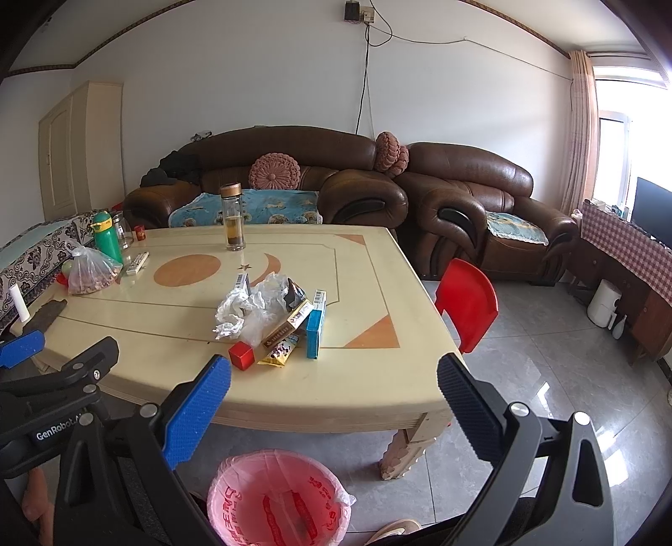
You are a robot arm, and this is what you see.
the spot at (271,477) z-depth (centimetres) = 46
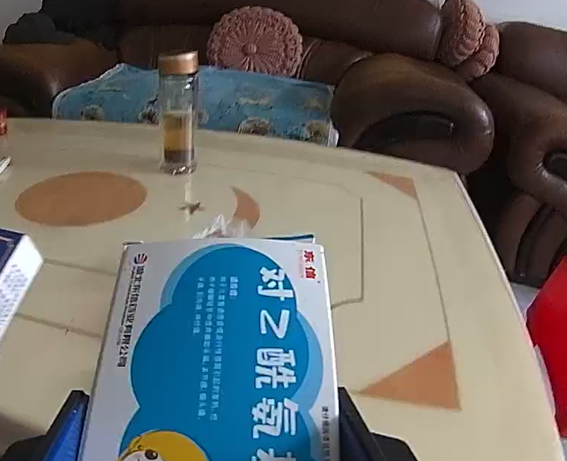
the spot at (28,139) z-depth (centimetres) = 89
